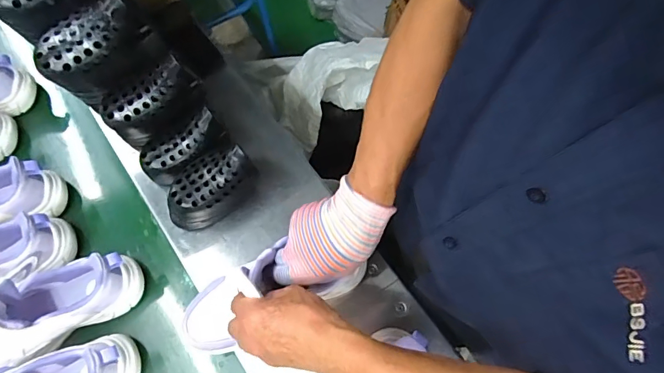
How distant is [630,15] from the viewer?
0.19m

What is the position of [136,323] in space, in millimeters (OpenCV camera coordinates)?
(-278, 195, 598)

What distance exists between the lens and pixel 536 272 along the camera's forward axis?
1.042 feet

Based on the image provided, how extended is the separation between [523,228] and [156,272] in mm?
527

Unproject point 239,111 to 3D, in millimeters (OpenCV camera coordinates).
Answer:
(-152, -122, 695)

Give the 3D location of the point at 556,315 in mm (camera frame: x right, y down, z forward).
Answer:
(155, 90, 307)

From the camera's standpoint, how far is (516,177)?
288mm

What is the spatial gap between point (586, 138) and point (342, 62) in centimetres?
91.2

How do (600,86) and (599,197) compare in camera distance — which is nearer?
(600,86)

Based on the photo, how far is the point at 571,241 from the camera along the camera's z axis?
0.27m

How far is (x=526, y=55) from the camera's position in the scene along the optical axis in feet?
0.84

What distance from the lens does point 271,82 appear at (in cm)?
106.0

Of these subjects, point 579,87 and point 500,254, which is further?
point 500,254

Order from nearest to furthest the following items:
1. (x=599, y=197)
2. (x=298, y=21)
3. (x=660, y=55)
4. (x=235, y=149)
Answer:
(x=660, y=55), (x=599, y=197), (x=235, y=149), (x=298, y=21)

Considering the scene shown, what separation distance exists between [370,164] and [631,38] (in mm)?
262

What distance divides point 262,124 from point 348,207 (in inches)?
12.64

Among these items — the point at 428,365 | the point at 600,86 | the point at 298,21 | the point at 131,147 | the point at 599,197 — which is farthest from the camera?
the point at 298,21

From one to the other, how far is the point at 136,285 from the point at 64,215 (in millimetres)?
175

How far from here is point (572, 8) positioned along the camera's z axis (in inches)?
8.85

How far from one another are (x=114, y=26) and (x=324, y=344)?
17.70 inches

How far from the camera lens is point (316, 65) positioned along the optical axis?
109.6 cm

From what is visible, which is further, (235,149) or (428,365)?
(235,149)

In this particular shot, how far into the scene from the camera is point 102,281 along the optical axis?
534 millimetres
